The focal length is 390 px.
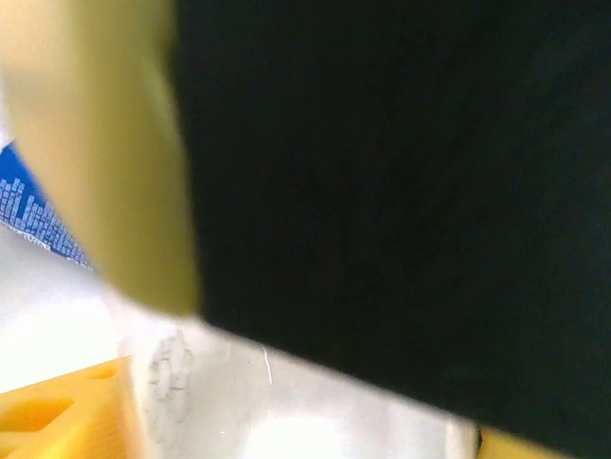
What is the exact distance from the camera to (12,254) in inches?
8.71

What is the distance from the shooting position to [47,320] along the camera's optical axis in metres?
0.218

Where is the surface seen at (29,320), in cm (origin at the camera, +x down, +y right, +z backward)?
(5.0, -15.3, -21.4)

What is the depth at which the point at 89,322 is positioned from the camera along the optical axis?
22.6 centimetres

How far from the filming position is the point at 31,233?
0.197m

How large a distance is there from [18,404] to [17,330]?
179 mm

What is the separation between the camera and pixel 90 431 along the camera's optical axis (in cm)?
6.5

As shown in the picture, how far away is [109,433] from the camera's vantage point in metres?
0.071

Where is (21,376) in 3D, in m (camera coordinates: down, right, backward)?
(0.078, -0.150, -0.204)

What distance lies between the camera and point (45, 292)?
0.222 m

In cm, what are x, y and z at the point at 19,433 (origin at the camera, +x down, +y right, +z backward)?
(3.2, -4.5, -6.1)

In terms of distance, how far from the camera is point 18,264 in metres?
0.221

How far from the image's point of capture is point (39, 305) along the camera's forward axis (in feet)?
0.716
